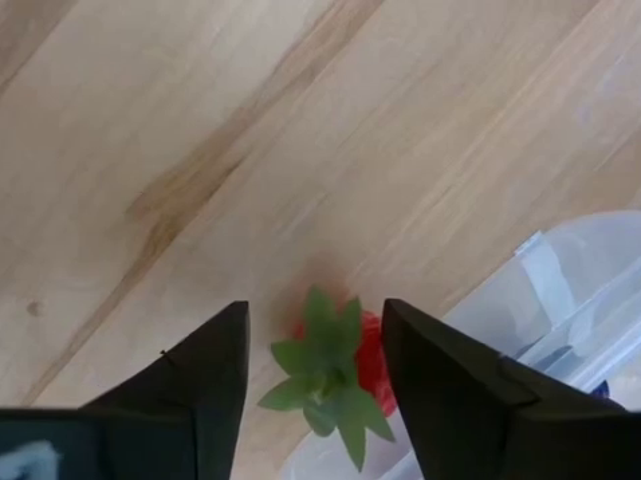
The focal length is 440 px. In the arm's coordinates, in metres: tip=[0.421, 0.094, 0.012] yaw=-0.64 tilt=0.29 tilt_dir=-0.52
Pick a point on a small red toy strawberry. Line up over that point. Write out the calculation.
Small red toy strawberry: at (334, 388)
Spot straight below the gripper: (292, 290)
Gap right in the picture ≈ 0.009 m
Gap up in the picture ≈ -0.025 m
Picture right, in the arm's axes = (cos(yaw), sin(yaw)) = (cos(-0.64), sin(-0.64)) = (0.802, -0.597)
Picture up, in the arm's axes = (-sin(yaw), cos(yaw)) = (0.597, 0.802)
Move = gap right × picture right + gap up × picture up = 0.009 × (0.802, -0.597) + (-0.025) × (0.597, 0.802) = (-0.008, -0.025) m
Target = tip + move = (0.421, 0.094) + (-0.008, -0.025) = (0.413, 0.069) m
Distance to move = √((-0.008)² + (-0.025)²) = 0.026 m
Already lined up (within 0.02 m)? 0.026 ≥ 0.02, so no
